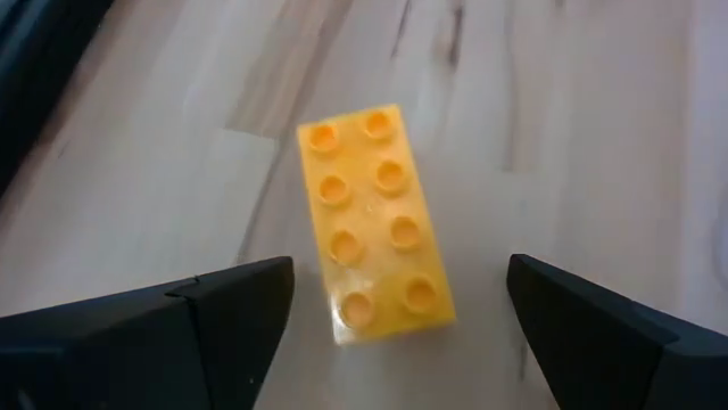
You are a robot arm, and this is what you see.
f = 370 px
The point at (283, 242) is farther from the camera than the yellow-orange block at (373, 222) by 22 mm.
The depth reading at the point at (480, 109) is 128 mm.
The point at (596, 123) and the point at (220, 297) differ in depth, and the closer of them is the point at (220, 297).
